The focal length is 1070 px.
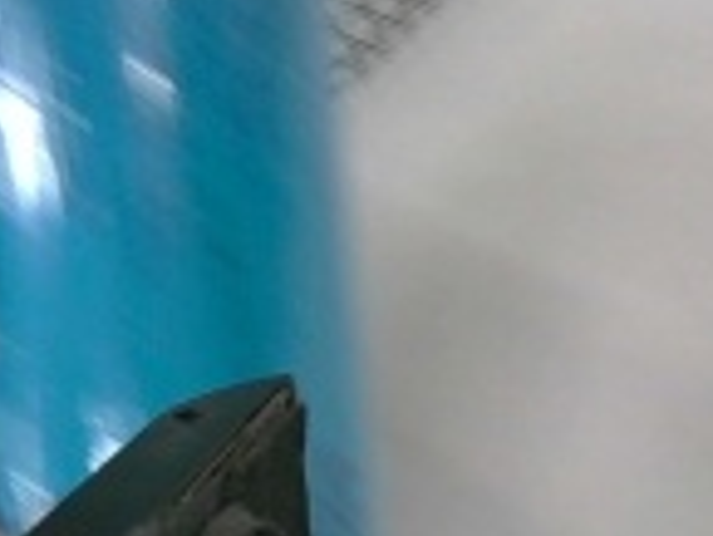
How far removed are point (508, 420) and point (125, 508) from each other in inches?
8.94

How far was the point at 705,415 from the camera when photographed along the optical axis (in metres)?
0.265

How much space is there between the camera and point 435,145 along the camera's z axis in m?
0.382

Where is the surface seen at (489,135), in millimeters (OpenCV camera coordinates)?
(46, -45, 372)

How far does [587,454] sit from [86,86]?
0.161m

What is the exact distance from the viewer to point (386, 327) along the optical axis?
1.118 ft

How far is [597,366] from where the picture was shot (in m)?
0.292

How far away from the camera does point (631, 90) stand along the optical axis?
1.155 ft

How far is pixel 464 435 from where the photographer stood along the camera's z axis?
0.301m

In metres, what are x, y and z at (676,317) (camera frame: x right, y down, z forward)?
(0.089, 0.013, 0.289)

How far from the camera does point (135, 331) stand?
0.174 meters

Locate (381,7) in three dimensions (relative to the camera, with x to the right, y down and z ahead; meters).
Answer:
(0.012, -0.102, 0.445)

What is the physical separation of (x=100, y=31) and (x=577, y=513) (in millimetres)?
163

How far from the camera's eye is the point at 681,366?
278mm

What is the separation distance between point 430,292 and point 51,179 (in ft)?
0.588

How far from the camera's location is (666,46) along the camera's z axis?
1.173 feet
